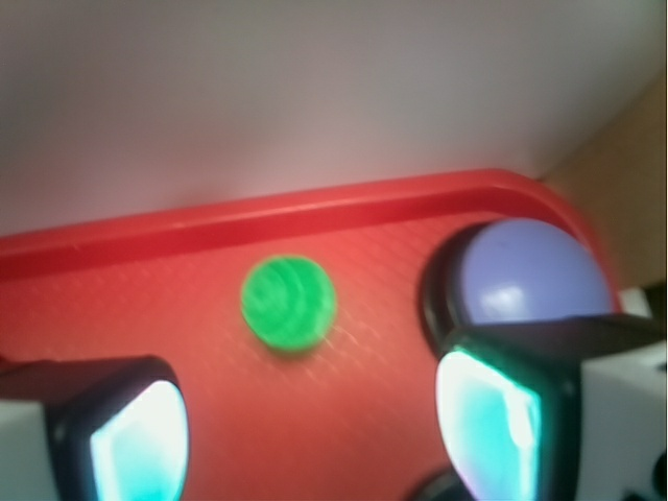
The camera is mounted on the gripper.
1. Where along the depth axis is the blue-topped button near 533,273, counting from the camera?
Around 139 millimeters
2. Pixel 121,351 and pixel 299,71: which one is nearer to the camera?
Pixel 299,71
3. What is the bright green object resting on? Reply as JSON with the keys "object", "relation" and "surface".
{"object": "bright green object", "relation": "on", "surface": "red tray"}
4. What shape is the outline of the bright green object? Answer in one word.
Round
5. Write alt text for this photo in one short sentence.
A gripper with glowing fingertips reaches over a red tray holding a green ball-like object and a purple-blue dome with a black base.
